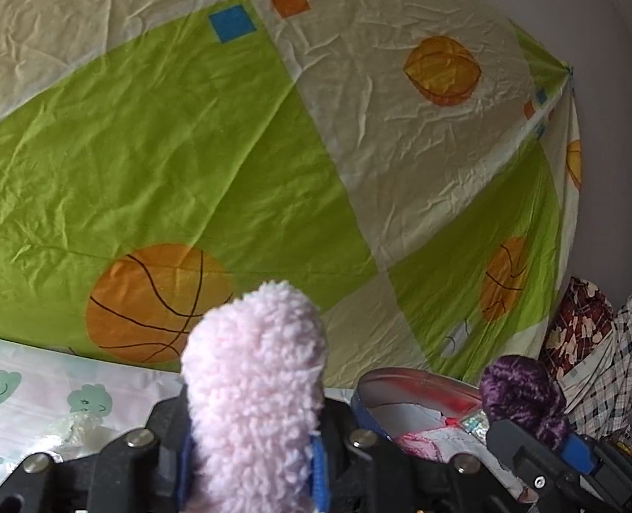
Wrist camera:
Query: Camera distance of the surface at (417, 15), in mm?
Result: about 375 mm
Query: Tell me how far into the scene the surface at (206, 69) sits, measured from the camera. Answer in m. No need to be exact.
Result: about 0.28 m
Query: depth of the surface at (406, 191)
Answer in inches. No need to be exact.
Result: about 16 in
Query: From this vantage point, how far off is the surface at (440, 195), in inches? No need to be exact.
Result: about 18 in
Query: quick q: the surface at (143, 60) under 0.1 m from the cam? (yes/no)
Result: no
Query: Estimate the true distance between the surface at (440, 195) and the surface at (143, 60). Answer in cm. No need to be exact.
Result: about 38 cm
